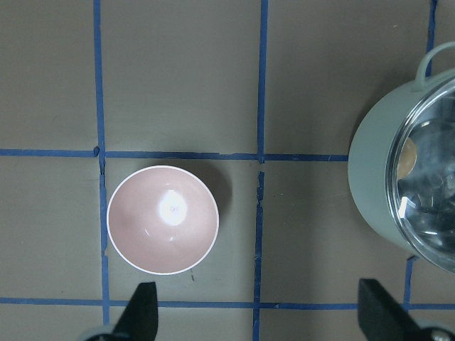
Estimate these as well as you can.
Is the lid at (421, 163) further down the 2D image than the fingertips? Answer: no
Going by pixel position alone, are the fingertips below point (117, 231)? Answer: yes
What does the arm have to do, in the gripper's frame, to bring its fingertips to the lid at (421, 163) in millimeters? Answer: right: 254 / up: 38 / forward: 300
